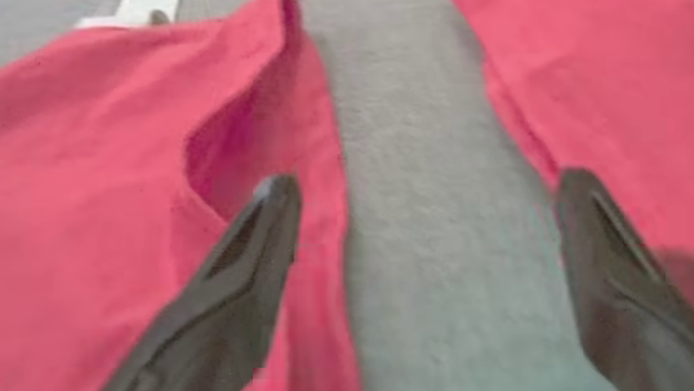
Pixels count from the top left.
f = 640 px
depth check: the point at (93, 369) beyond the point at (195, 315)? Format: JSON
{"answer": true}
The point at (119, 236) and the point at (257, 44): distance, in millimetres? Format: JSON
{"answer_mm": 71}
Distance of the point at (27, 26) from the lens, in millimetres? Format: JSON
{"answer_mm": 270}
Which sits closer to the camera, the point at (257, 44) or the point at (688, 25), in this frame? Format: JSON
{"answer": "point at (688, 25)"}
Out of the point at (119, 236) and the point at (78, 382), which is closer in? Format: JSON
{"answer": "point at (78, 382)"}
How far is the point at (78, 382) to the point at (27, 26), in millimetres? Format: JSON
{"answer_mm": 173}
